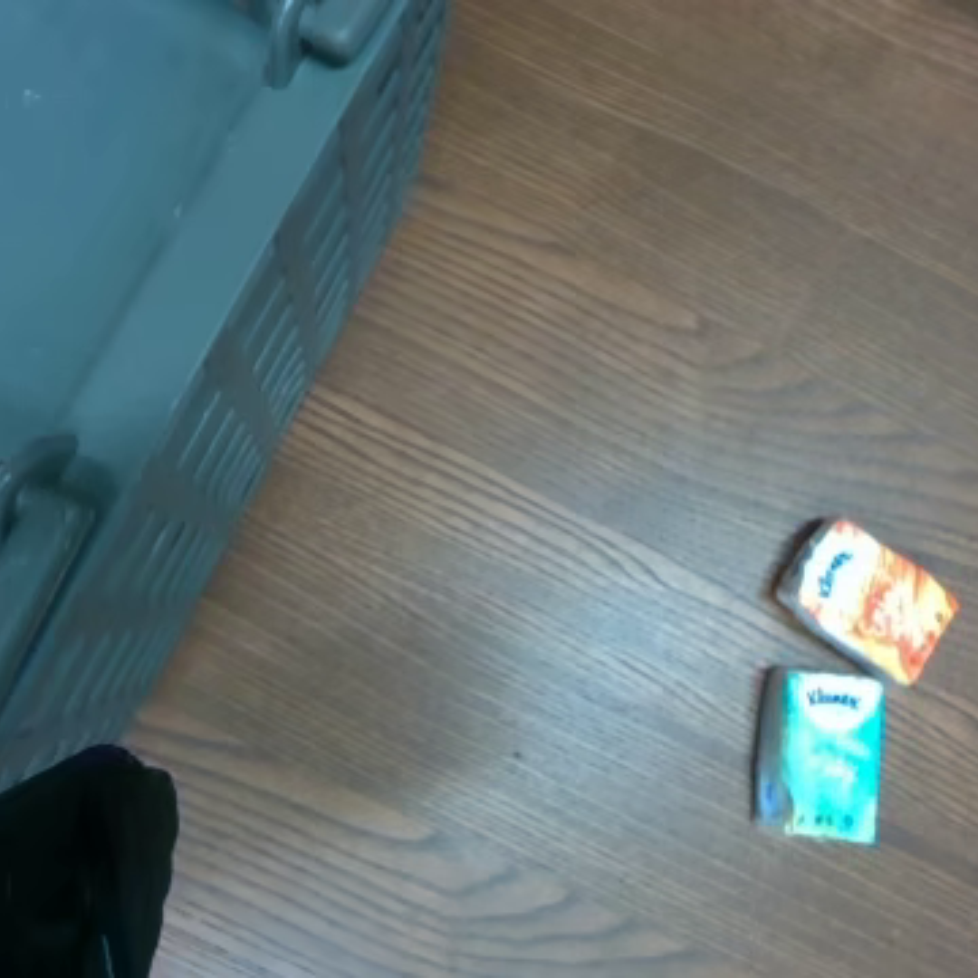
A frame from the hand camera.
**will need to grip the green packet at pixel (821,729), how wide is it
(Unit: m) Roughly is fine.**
0.05 m

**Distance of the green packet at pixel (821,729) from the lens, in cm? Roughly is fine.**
41 cm

